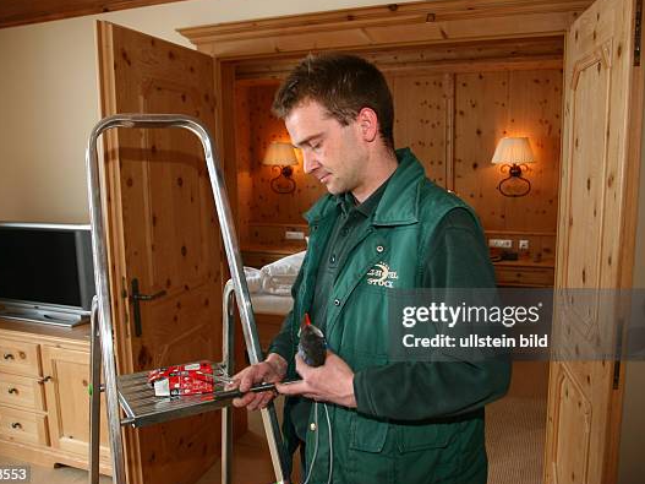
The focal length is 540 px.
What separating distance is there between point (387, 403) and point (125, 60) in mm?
1693

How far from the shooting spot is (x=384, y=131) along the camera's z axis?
1258 mm

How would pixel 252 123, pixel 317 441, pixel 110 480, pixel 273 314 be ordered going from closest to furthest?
pixel 317 441
pixel 110 480
pixel 273 314
pixel 252 123

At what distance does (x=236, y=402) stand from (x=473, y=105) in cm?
471

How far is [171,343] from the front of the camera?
8.20ft

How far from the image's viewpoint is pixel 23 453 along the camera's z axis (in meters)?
2.99

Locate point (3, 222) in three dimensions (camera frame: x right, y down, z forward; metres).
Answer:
(-1.80, -0.11, 3.06)

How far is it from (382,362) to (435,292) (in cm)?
22

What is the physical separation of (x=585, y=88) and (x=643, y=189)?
0.53 meters

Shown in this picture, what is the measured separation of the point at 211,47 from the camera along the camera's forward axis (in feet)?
9.06

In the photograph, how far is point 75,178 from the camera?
132 inches

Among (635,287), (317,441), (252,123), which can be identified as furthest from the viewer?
(252,123)

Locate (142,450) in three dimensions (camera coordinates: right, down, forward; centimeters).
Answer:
(-77, 89, 233)

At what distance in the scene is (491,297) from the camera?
104cm

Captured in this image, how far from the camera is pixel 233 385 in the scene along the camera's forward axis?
125 cm

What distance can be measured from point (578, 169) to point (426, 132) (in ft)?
11.5

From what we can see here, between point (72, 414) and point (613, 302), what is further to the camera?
point (72, 414)

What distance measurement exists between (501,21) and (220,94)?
140 centimetres

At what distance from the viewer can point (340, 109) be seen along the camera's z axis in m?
1.19

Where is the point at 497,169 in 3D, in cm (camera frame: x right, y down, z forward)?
(171, -70, 531)

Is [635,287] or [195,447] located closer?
[635,287]

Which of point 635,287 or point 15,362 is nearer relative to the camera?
point 635,287

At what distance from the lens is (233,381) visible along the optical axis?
127 centimetres
